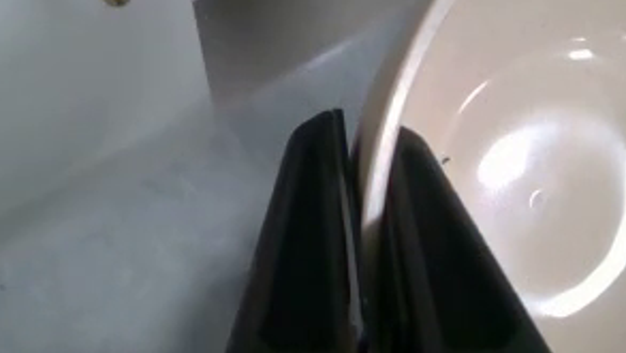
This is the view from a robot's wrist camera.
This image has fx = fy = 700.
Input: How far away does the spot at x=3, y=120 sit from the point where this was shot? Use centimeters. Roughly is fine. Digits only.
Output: 37
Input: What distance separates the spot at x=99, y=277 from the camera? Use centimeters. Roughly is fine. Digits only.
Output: 74
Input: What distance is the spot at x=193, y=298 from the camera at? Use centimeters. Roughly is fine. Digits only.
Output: 76
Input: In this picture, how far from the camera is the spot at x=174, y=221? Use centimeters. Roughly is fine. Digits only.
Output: 76
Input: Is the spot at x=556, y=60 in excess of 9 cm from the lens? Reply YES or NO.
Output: YES
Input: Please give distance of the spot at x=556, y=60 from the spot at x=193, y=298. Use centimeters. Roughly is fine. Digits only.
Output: 65
